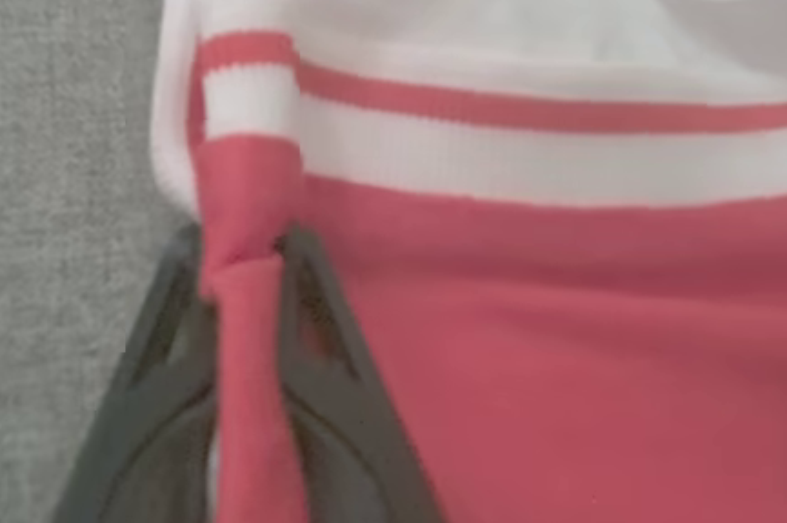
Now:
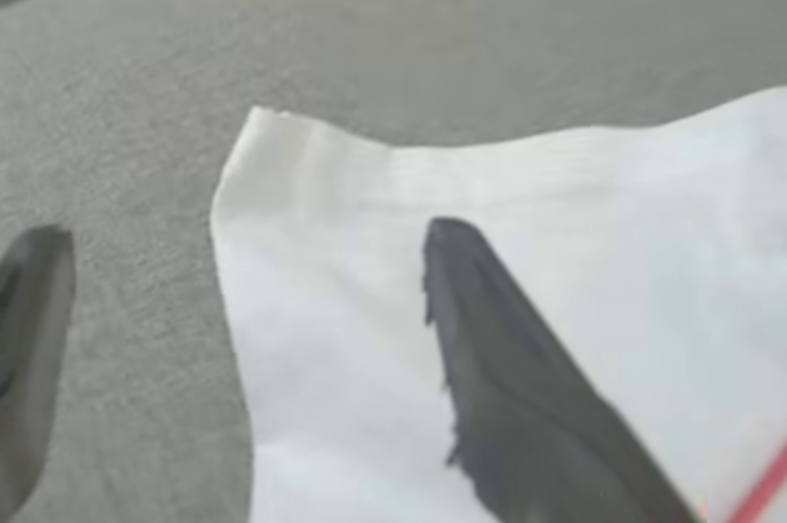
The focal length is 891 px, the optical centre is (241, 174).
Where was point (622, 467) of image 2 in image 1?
on the gripper
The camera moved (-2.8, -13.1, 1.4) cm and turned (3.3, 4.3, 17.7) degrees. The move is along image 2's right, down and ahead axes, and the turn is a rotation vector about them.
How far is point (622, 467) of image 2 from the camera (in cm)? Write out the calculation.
In image 1: it moves with the camera, so can't triangulate
Depth by eye: about 7.3 cm
